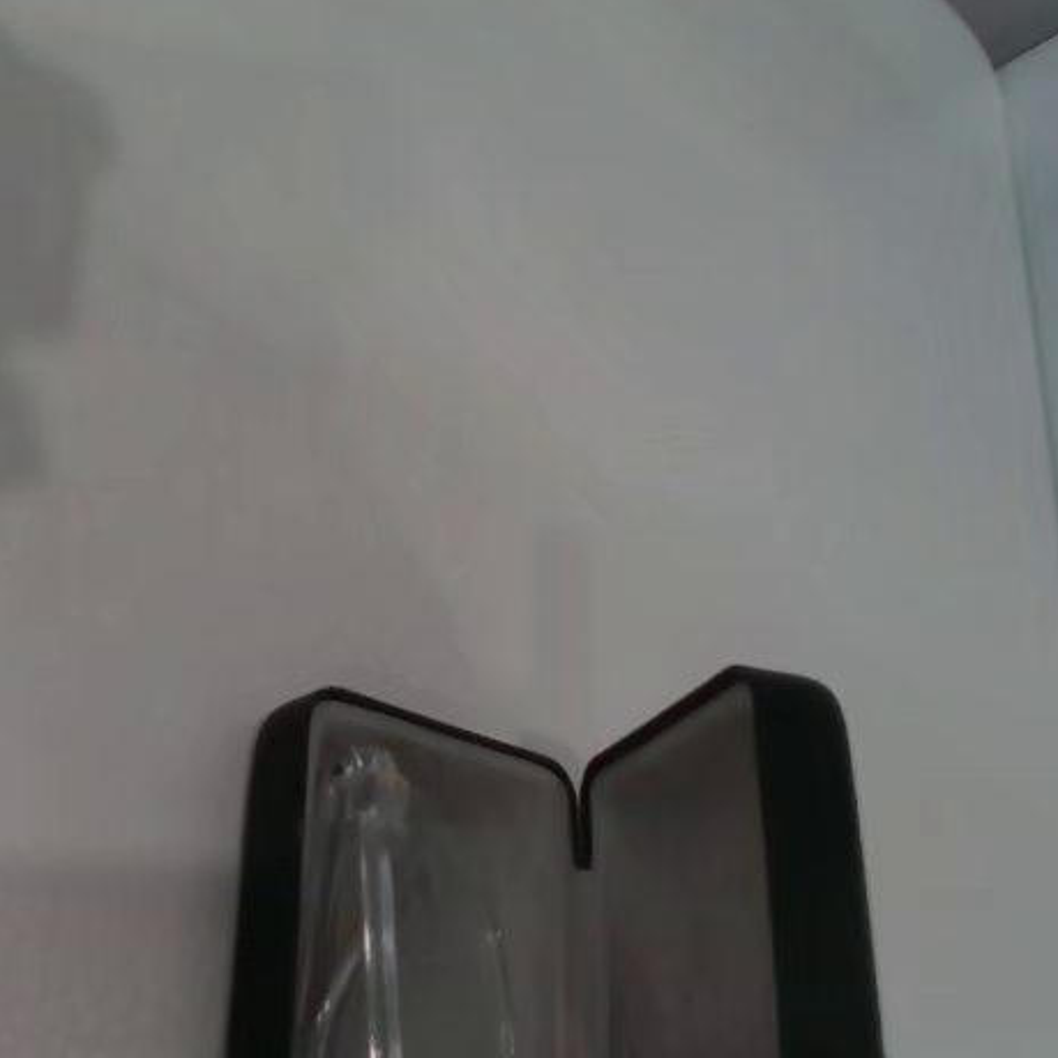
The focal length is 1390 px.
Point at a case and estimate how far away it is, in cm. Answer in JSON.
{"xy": [446, 907], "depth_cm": 24.1}
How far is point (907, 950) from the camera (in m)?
0.341
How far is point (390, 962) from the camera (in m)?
0.231
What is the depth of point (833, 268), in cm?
43.3
